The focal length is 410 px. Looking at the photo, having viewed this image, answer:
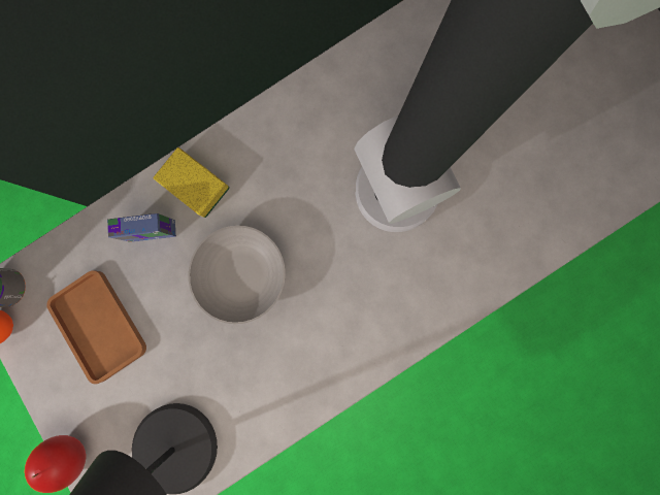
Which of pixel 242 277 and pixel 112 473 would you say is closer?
pixel 112 473

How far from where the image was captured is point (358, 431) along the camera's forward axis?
1312mm

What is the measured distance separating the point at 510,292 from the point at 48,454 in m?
0.753

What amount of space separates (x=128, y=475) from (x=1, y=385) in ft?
4.932

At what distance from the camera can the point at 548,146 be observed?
0.677m

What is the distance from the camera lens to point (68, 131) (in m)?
0.995

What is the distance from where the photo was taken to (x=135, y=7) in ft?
2.653

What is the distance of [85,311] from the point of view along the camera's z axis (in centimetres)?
69.1

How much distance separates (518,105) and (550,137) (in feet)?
0.248

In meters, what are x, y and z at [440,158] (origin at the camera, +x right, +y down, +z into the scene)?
(0.110, -0.089, 0.403)

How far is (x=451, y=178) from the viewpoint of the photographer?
51.2 centimetres

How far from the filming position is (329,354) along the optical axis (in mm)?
663

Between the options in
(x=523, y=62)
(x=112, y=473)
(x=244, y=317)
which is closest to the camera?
(x=523, y=62)

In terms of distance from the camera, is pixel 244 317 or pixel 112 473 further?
pixel 244 317

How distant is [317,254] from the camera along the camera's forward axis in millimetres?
681

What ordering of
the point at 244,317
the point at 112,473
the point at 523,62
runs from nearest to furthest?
the point at 523,62 → the point at 112,473 → the point at 244,317

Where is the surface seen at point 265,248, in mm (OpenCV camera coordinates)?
(-107, 1, 671)

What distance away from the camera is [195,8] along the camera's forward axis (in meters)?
0.894

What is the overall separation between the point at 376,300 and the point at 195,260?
11.97 inches

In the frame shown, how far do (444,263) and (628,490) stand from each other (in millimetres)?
1180

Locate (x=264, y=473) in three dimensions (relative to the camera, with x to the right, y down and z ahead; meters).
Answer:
(-0.212, 0.734, 1.316)

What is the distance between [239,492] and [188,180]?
1.108 m

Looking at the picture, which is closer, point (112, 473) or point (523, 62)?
point (523, 62)
